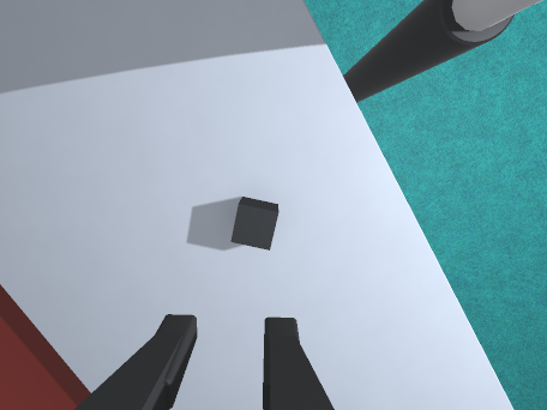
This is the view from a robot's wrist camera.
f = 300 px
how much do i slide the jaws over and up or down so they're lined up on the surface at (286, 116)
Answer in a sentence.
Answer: The planar move that aligns the end effector with the surface at (286, 116) is 0.033 meters to the right and 0.075 meters up.
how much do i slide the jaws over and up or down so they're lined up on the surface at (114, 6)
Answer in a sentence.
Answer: The planar move that aligns the end effector with the surface at (114, 6) is 0.183 meters to the left and 0.208 meters up.
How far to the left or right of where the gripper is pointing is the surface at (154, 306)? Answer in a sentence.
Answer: Taken left-right from the claw, the surface at (154, 306) is located 0.165 meters to the left.
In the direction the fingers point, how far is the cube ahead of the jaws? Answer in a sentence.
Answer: The axial distance from the jaws to the cube is 0.285 meters.
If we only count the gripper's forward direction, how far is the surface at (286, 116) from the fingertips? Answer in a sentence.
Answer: The remaining forward travel before the fingers are even with the surface at (286, 116) is 0.340 meters.
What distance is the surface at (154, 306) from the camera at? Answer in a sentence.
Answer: Seen from the camera, the surface at (154, 306) lies at a depth of 0.466 meters.
